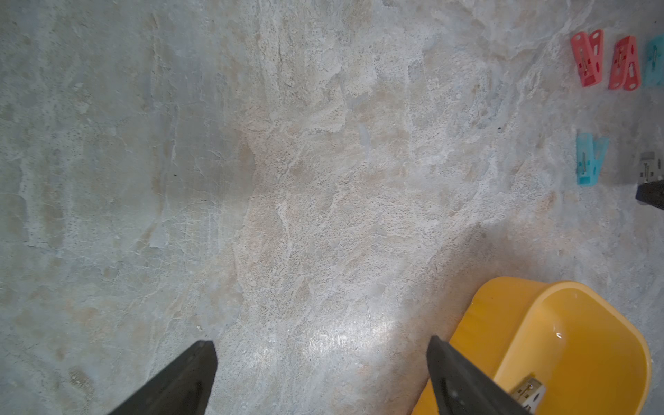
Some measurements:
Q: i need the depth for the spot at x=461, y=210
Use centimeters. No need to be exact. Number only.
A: 25
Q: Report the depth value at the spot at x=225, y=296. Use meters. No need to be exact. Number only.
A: 0.20
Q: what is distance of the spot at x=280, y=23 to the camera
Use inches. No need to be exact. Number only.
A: 8
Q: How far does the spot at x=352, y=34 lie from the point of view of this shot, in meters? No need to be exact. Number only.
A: 0.22
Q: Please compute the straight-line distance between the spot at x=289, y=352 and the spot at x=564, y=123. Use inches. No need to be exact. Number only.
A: 15
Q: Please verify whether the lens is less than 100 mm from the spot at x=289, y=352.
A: no
